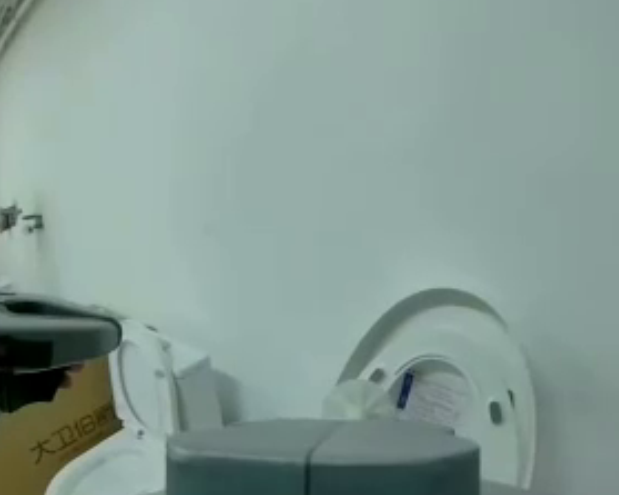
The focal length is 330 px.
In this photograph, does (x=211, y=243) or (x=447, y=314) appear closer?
(x=447, y=314)

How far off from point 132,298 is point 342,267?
36.61 inches

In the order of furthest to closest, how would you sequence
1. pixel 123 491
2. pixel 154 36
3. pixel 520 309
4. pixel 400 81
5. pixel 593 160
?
pixel 154 36 > pixel 123 491 > pixel 400 81 > pixel 520 309 > pixel 593 160

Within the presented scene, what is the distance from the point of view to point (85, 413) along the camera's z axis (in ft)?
3.37

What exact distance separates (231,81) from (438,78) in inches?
21.22

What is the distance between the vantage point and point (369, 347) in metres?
0.62

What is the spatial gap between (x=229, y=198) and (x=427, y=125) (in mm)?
542

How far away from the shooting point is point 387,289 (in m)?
0.69

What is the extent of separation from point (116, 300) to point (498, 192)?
4.638ft

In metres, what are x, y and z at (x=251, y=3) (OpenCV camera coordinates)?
(-0.160, -0.646, 0.815)

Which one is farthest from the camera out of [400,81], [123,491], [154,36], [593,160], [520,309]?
[154,36]

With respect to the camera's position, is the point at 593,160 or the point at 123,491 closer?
the point at 593,160

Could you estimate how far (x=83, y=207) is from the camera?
142.2 centimetres

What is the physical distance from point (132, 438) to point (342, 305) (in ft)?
3.03

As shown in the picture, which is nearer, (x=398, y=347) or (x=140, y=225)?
(x=398, y=347)

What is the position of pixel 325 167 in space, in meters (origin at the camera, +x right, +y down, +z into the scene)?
(0.033, -0.178, 0.747)

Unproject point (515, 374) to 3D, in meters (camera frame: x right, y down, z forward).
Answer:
(0.348, 0.205, 0.472)

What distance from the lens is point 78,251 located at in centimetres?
148.3

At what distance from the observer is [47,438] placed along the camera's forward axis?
89.7cm

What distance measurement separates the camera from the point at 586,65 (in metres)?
0.43

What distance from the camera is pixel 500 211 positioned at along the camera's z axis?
21.73 inches

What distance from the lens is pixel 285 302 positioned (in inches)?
33.75

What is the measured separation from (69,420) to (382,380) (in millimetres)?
1136
